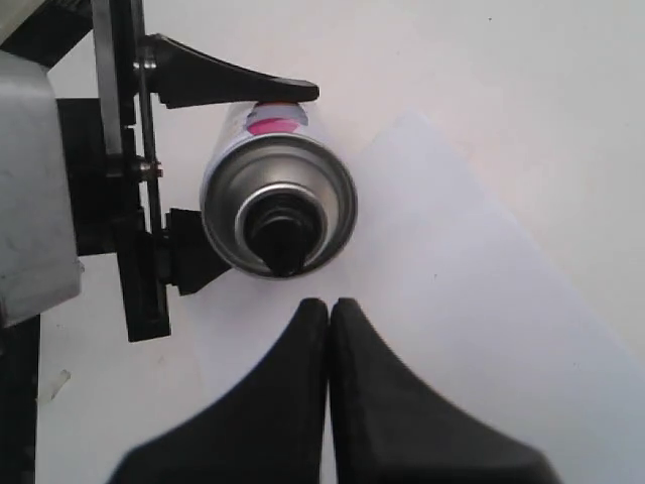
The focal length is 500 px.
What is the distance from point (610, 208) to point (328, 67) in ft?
0.827

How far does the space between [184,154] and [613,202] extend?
0.366 m

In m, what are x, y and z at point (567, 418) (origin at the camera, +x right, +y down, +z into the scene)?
(0.107, 0.085, 0.219)

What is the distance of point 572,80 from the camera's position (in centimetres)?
28.8

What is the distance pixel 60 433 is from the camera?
1.326 feet

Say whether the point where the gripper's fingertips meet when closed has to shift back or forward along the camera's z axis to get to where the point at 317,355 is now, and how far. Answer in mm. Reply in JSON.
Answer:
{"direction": "back", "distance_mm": 31}

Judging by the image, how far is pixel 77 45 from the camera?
78.8 centimetres

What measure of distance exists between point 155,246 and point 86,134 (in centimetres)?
7.4

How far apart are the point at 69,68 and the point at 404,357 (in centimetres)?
72.7

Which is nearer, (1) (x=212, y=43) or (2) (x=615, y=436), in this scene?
(2) (x=615, y=436)

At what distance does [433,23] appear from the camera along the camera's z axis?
37.2cm

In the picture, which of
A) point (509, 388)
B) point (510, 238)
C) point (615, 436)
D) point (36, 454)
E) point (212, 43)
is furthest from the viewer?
point (212, 43)

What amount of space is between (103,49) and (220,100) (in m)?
0.051

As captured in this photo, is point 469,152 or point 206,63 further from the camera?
point 469,152

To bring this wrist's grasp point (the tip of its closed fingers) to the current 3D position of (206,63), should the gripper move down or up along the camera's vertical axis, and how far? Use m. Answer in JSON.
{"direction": "up", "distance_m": 0.104}

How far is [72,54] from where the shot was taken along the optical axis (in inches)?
30.96

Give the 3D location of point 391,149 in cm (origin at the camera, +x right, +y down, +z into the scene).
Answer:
(4.8, -5.0, 33.9)

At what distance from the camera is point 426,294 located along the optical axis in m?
0.279

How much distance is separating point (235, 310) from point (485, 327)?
17.6 centimetres

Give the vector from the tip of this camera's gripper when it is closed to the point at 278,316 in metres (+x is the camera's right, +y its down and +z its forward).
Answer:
(-0.030, 0.028, 0.209)

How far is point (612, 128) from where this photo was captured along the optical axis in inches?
10.35

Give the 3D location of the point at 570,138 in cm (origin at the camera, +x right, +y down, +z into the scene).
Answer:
(13.6, -4.6, 27.3)

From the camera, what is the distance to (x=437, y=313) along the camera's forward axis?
0.271m

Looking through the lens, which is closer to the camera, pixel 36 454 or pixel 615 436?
pixel 615 436

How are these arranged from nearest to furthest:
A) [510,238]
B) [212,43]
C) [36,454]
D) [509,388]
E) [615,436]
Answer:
[615,436] → [509,388] → [510,238] → [36,454] → [212,43]

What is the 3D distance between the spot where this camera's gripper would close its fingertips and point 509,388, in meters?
0.152

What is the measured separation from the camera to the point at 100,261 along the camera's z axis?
482 millimetres
